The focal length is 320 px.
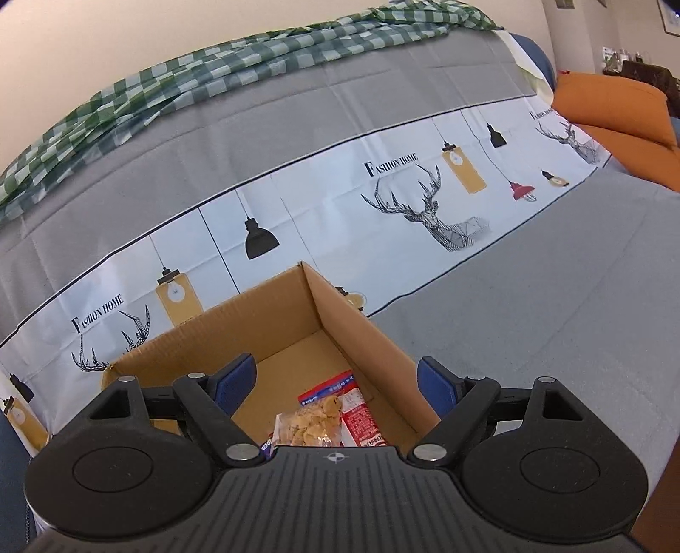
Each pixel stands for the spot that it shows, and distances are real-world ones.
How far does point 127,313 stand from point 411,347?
453mm

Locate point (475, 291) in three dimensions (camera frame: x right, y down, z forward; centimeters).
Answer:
(20.5, 0.9, 43.8)

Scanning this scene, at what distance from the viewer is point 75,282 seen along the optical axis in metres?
0.415

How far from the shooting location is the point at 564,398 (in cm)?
7.1

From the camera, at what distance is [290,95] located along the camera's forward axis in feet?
1.678

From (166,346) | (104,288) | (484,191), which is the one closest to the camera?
(166,346)

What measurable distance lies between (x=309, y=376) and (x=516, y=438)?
323 mm

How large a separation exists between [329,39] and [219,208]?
421 millimetres

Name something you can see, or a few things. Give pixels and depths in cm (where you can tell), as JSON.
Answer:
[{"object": "orange cushion", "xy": [616, 106]}, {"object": "covered sofa", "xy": [298, 128], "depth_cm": 52.5}]

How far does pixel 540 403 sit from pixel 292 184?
0.524 metres

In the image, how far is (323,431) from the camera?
0.832 feet

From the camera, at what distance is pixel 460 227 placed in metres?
0.566

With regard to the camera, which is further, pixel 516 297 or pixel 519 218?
pixel 519 218

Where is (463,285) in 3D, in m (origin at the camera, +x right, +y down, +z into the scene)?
(0.191, -0.001, 0.456)

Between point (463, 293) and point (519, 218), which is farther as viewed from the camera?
point (519, 218)

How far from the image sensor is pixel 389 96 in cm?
58.1

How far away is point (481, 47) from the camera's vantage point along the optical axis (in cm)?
67.9

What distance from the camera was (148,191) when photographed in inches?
17.58
